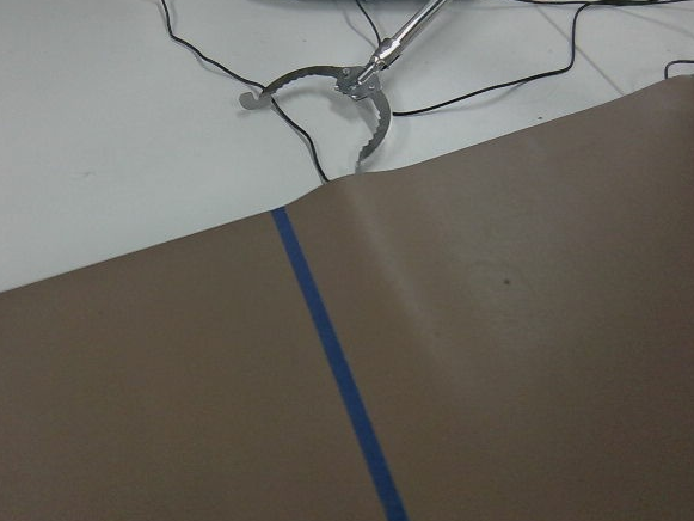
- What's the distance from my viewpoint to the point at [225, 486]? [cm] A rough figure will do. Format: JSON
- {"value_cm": 30}
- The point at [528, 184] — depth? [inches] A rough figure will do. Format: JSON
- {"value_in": 16}
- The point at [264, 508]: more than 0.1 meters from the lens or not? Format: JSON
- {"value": true}
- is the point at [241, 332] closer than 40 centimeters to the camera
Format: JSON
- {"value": true}
